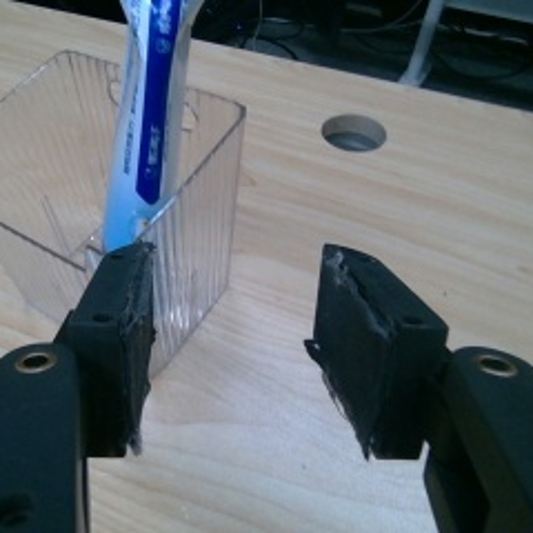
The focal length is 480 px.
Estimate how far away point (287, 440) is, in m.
0.229
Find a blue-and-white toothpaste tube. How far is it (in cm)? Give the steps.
Position in the image: (143, 176)
Edges: (119, 122), (181, 127)
Size in the image = √((181 − 119)² + (127 − 122)²) = 62 px
Real size ≈ 2.5 cm
Distance = focal length × real size / size in the image = 480 × 2.5 / 62 = 19.4 cm
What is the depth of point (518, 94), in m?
1.489
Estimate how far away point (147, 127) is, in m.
0.184
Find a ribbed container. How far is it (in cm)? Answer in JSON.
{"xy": [25, 165], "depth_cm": 24.5}
